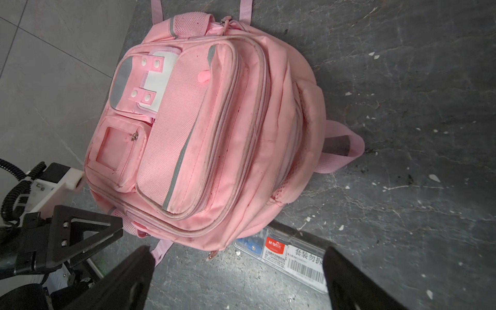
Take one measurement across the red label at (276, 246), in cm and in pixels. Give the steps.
Real size ≈ 2.5 cm
Endpoints: (266, 242), (284, 250)
Size in the image = √((284 - 266)² + (250 - 242)²) = 20 px
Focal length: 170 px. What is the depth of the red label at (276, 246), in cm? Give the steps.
Distance = focal length · real size / size in the image = 170 · 2.5 / 20 = 21.2 cm
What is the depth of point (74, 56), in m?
0.507
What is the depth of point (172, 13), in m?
0.435
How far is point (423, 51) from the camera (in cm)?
19.9
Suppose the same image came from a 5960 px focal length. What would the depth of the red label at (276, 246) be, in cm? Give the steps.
Distance = focal length · real size / size in the image = 5960 · 2.5 / 20 = 745.0 cm
